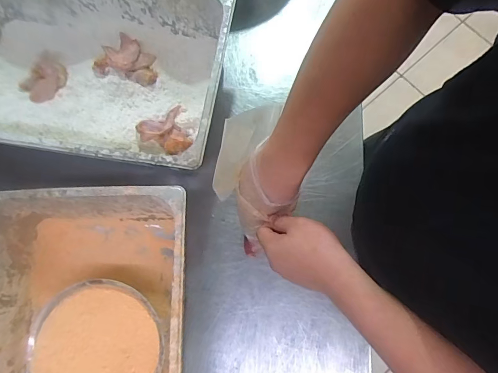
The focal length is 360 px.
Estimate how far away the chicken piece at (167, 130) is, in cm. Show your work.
Endpoints: (135, 128), (181, 108)
Real size ≈ 9.6 cm
Apparent size = √((181 − 135)² + (128 − 108)²) = 50 px
Depth = focal length × real size / apparent size = 360 × 9.6 / 50 = 69.1 cm
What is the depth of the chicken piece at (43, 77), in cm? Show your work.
Endpoints: (59, 59), (30, 100)
Real size ≈ 10.4 cm
Apparent size = √((59 − 30)² + (100 − 59)²) = 50 px
Depth = focal length × real size / apparent size = 360 × 10.4 / 50 = 74.9 cm
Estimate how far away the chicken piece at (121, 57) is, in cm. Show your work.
Endpoints: (93, 62), (157, 76)
Real size ≈ 12.8 cm
Apparent size = √((157 − 93)² + (76 − 62)²) = 66 px
Depth = focal length × real size / apparent size = 360 × 12.8 / 66 = 69.8 cm
